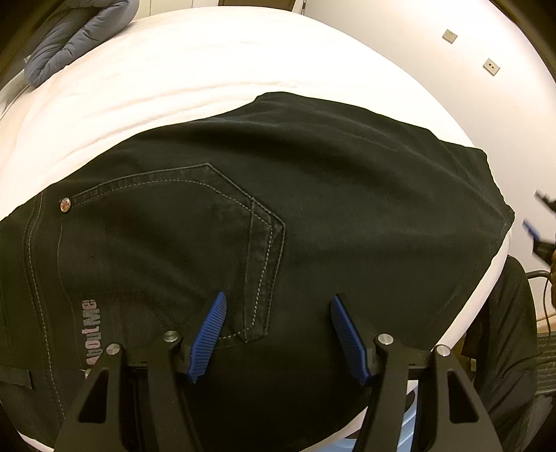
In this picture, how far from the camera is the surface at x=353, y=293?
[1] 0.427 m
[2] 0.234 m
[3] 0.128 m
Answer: 3
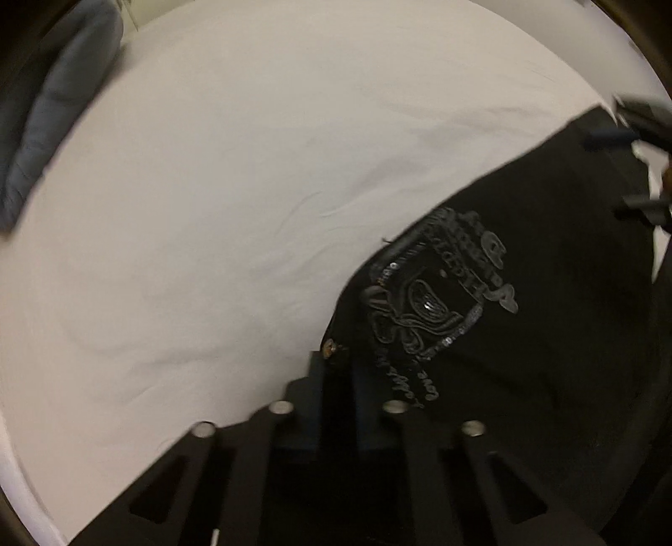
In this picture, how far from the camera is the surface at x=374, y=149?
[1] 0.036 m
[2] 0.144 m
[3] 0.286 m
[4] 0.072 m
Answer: 2
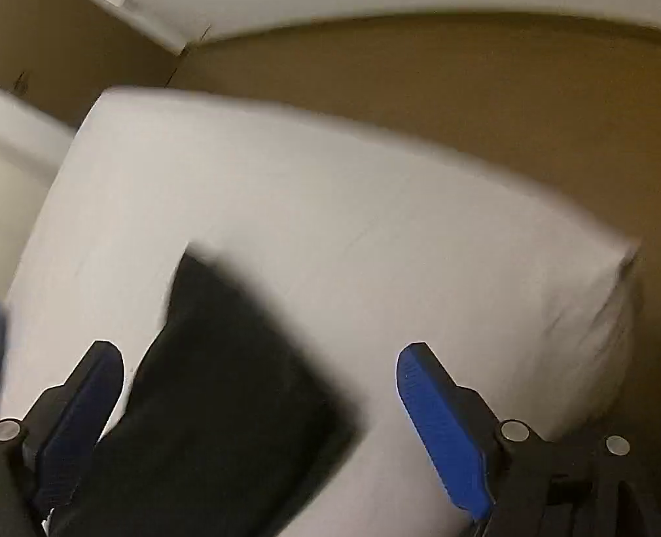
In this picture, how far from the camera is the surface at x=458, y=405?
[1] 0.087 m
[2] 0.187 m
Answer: 1
